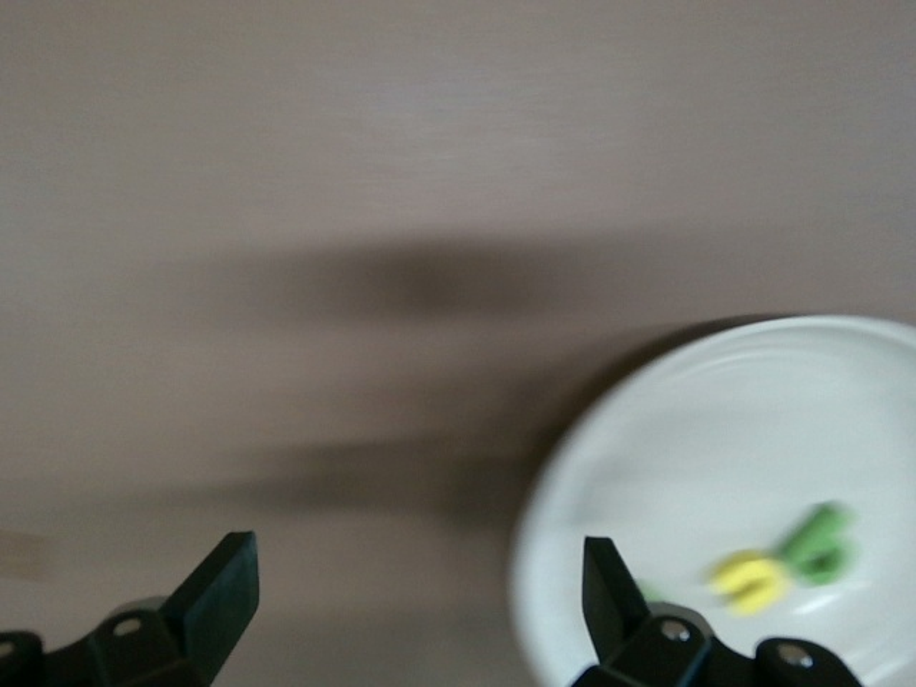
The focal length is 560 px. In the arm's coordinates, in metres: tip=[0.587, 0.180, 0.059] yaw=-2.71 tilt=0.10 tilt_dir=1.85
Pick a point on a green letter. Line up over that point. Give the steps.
Green letter: pixel (819, 544)
Where the gripper would land: (435, 460)
Gap right in the picture ≈ 0.156 m
Gap up in the picture ≈ -0.034 m
Picture right, in the arm's axes = (cos(yaw), sin(yaw)) = (cos(-2.71), sin(-2.71)) = (-0.908, -0.418)
Picture up, in the arm's axes = (-sin(yaw), cos(yaw)) = (0.418, -0.908)
Move = gap right · picture right + gap up · picture up = 0.156 · (-0.908, -0.418) + (-0.034) · (0.418, -0.908) = (-0.156, -0.034) m
Goal = tip + move = (0.587, 0.180) + (-0.156, -0.034) = (0.431, 0.146) m
Length of the move = √((-0.156)² + (-0.034)²) = 0.160 m
Already lined up (within 0.02 m)? 0.160 ≥ 0.02, so no
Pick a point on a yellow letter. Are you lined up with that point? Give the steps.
Yellow letter: pixel (747, 577)
Where the gripper would land: (435, 460)
Gap right in the picture ≈ 0.128 m
Gap up in the picture ≈ -0.048 m
Picture right, in the arm's axes = (cos(yaw), sin(yaw)) = (cos(-2.71), sin(-2.71)) = (-0.908, -0.418)
Picture up, in the arm's axes = (-sin(yaw), cos(yaw)) = (0.418, -0.908)
Move = gap right · picture right + gap up · picture up = 0.128 · (-0.908, -0.418) + (-0.048) · (0.418, -0.908) = (-0.136, -0.010) m
Goal = tip + move = (0.587, 0.180) + (-0.136, -0.010) = (0.451, 0.170) m
Length of the move = √((-0.136)² + (-0.010)²) = 0.136 m
Lined up (within 0.02 m)? 0.136 ≥ 0.02, so no
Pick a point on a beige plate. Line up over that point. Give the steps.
Beige plate: pixel (687, 474)
Where the gripper would land: (435, 460)
Gap right in the picture ≈ 0.101 m
Gap up in the picture ≈ -0.005 m
Picture right, in the arm's axes = (cos(yaw), sin(yaw)) = (cos(-2.71), sin(-2.71)) = (-0.908, -0.418)
Picture up, in the arm's axes = (-sin(yaw), cos(yaw)) = (0.418, -0.908)
Move = gap right · picture right + gap up · picture up = 0.101 · (-0.908, -0.418) + (-0.005) · (0.418, -0.908) = (-0.094, -0.038) m
Goal = tip + move = (0.587, 0.180) + (-0.094, -0.038) = (0.493, 0.142) m
Length of the move = √((-0.094)² + (-0.038)²) = 0.101 m
Already lined up (within 0.02 m)? 0.101 ≥ 0.02, so no
